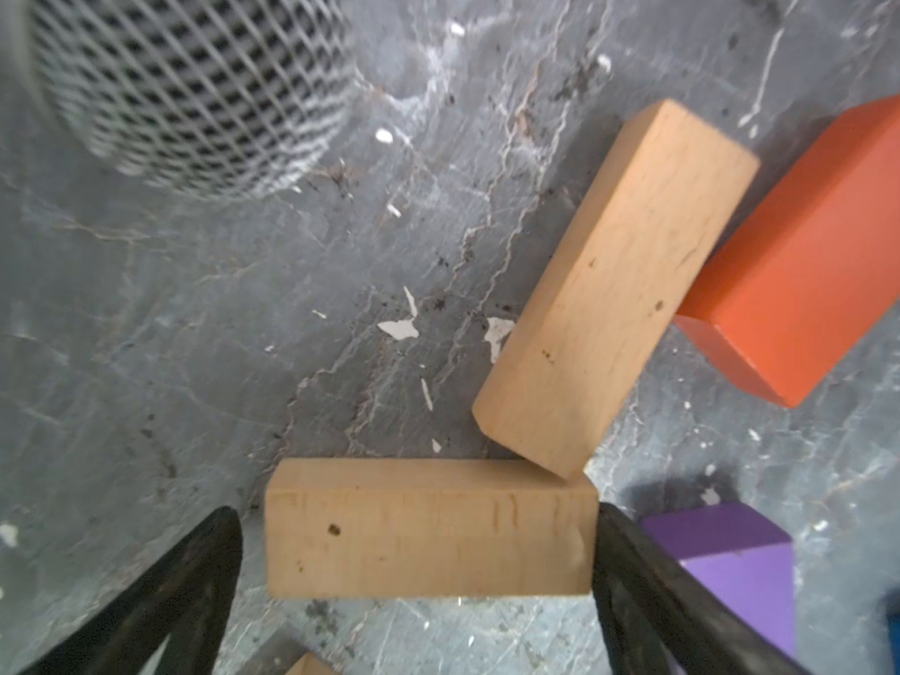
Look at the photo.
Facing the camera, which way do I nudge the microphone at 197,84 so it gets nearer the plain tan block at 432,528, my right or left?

left

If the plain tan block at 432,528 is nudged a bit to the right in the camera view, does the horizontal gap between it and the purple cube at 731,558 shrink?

yes

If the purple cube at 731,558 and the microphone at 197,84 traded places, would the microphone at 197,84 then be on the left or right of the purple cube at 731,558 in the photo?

right

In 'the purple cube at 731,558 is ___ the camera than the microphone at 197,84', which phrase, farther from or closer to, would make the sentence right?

farther from

